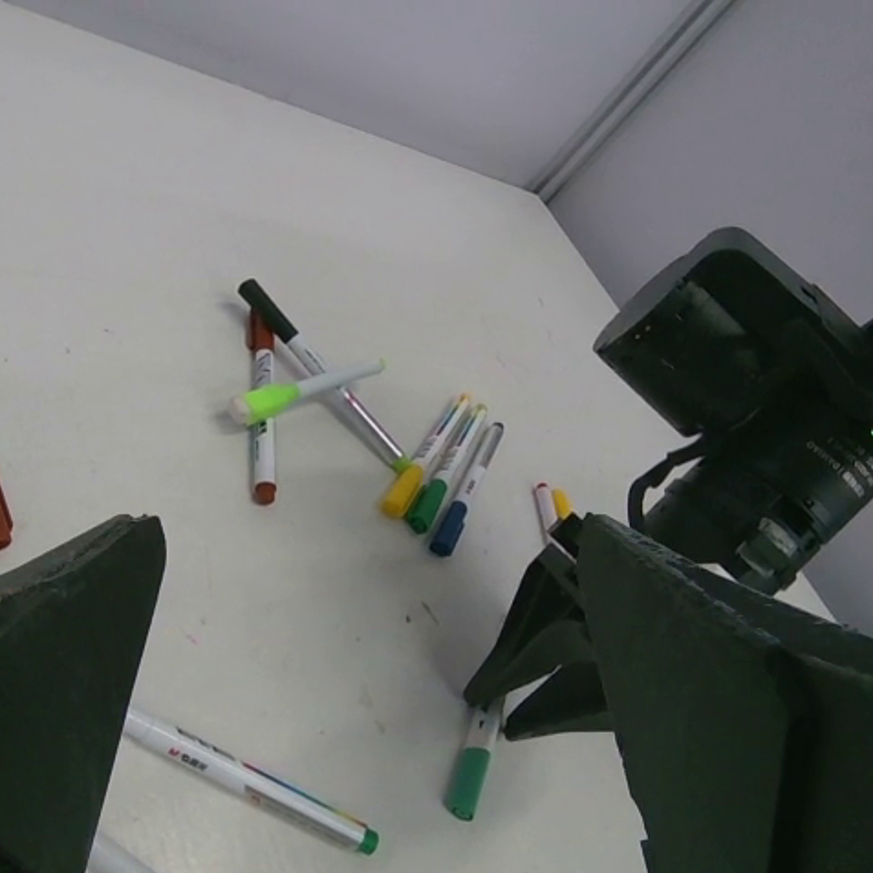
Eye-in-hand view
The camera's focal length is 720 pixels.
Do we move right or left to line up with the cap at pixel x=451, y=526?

Right

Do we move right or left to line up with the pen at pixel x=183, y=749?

Left

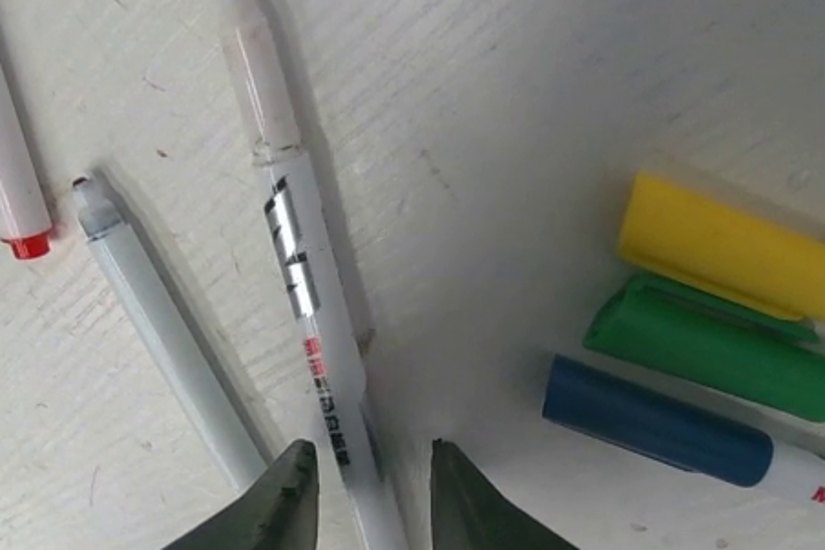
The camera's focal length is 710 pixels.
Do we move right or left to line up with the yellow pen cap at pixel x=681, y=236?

Right

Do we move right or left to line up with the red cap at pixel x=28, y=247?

Left

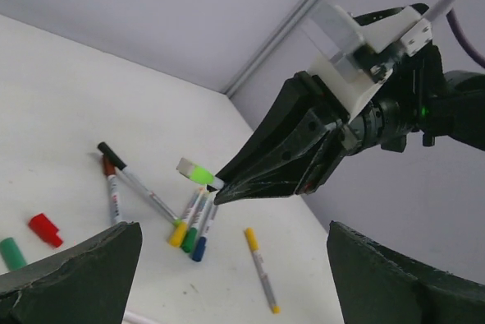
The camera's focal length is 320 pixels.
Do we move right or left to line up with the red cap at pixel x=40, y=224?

Left

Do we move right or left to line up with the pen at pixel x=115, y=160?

Left

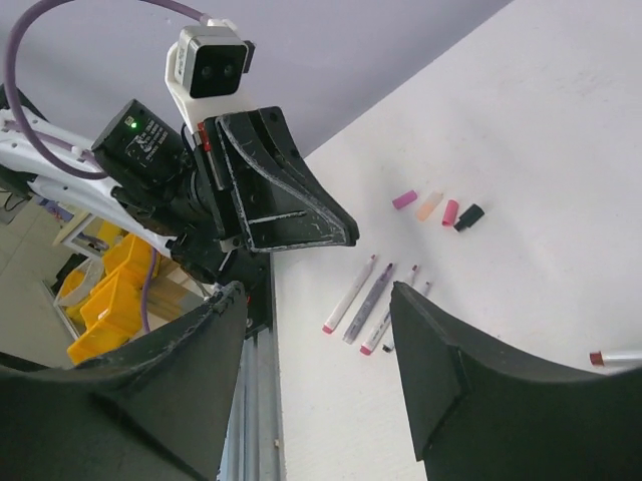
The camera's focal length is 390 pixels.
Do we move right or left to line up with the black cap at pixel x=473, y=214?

Right

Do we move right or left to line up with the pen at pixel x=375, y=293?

Right

